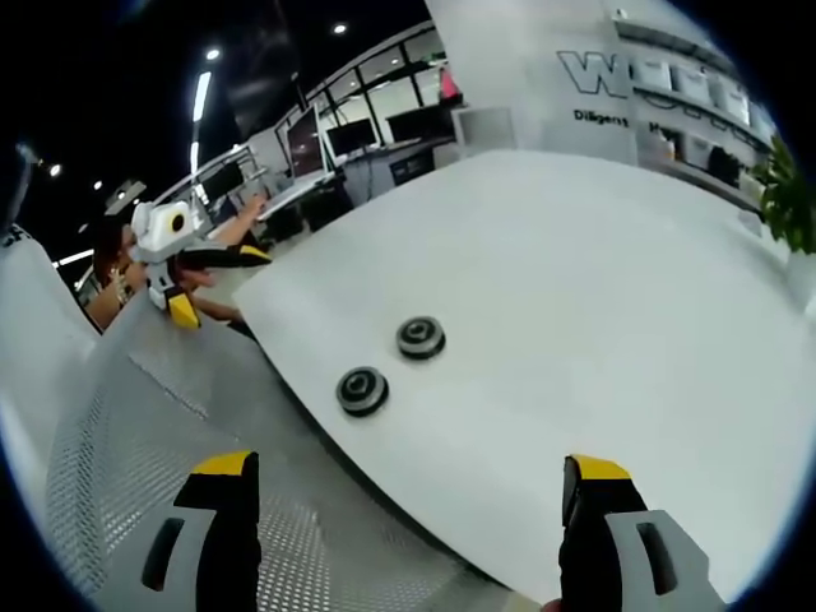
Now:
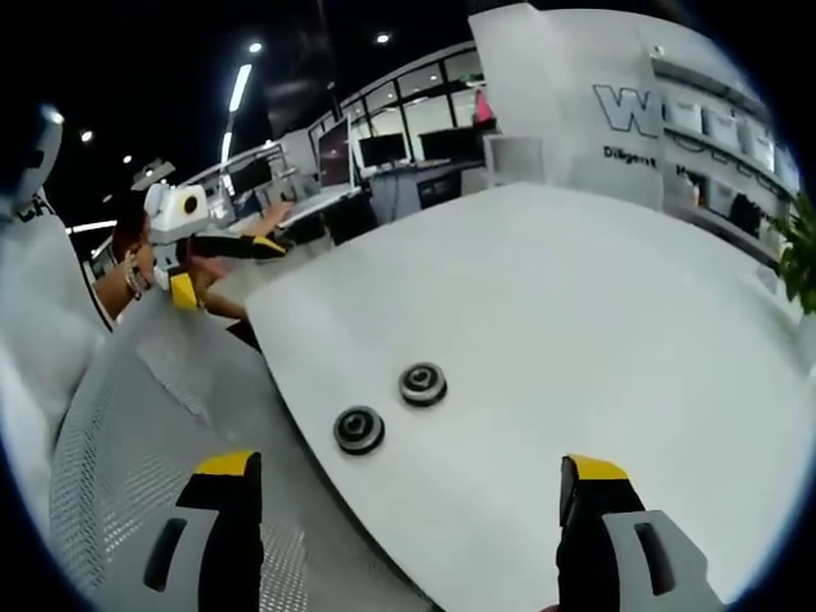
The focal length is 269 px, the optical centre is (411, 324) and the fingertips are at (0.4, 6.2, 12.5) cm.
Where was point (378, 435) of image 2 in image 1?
[382, 393]
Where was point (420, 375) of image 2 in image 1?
[416, 328]
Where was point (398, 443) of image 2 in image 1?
[402, 400]
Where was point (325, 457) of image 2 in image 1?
[329, 422]
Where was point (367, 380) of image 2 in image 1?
[364, 343]
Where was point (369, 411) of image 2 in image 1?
[370, 370]
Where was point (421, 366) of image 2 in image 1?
[417, 320]
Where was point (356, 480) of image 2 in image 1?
[364, 442]
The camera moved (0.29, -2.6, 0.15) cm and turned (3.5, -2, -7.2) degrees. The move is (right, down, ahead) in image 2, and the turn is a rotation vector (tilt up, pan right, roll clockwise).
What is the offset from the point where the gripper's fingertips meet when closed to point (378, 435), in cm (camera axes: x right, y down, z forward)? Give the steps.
Match in image 1: (382, 393)
Lens distortion: too large to triangulate
Estimated depth ≈ 20.4 cm
Right of the camera ≈ -2.6 cm
Down from the camera ≈ 9.0 cm
Offset = (right, down, depth) − fingertips = (-2.6, 9.0, 20.4) − (0.4, 6.2, 12.5) = (-3.0, 2.8, 7.9) cm
Is that point where the fingertips would close? no
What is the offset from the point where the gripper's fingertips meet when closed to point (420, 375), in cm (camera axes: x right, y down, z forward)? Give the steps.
Match in image 1: (416, 328)
Lens distortion: small
Without the rotation = (416, 328) rotated by (-3.5, 2, 7.2) degrees = (424, 346)
Shift in y = 346 − 375 = -29 px
Pixels from centre = 346 − 324 = 22 px
Depth = (focal length × move down − pixels from centre × move ahead) ÷ shift = (269 × (-2.6) − 22 × 0.15) ÷ (-29) = (-699.4 − 3.3) ÷ (-29) = -702.7 ÷ (-29) = 24.2 cm
Right of the camera = (x − centre x) × depth ÷ focal length = (420 − 411) × 24.2 ÷ 269 = 0.8 cm
Down from the camera = (y − centre y) × depth ÷ focal length = (375 − 324) × 24.2 ÷ 269 = 4.6 cm
Offset = (right, down, depth) − fingertips = (0.8, 4.6, 24.2) − (0.4, 6.2, 12.5) = (0.4, -1.6, 11.7) cm
Is that point where the fingertips would close? no
